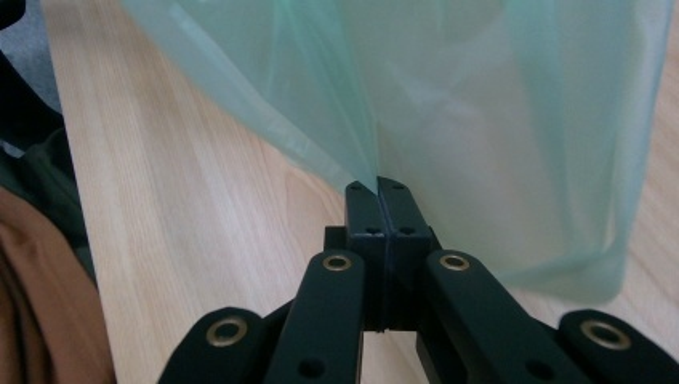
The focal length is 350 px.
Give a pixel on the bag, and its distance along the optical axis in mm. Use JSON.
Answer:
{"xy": [481, 120], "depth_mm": 191}

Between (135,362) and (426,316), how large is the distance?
0.573 feet

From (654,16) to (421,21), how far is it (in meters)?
0.128

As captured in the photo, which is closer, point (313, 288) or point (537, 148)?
point (313, 288)

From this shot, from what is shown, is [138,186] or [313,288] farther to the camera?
[138,186]

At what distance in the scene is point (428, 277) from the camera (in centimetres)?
7.2

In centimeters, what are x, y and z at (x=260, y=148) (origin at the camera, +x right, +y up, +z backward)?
(-4.7, 2.7, -21.1)

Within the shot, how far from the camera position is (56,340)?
0.219 m

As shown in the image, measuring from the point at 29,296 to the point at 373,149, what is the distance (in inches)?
9.97

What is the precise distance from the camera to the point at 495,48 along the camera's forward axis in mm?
200

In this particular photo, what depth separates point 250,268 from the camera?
18.8 cm

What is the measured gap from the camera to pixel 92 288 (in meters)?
0.233

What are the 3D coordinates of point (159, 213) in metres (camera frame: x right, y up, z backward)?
(-0.107, -0.012, -0.207)

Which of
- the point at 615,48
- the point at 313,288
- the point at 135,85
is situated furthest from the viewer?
the point at 135,85

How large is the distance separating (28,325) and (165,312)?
0.368ft

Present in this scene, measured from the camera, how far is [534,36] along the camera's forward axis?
198 millimetres

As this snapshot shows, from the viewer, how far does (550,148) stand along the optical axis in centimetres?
18.4

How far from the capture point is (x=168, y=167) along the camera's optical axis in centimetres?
21.7
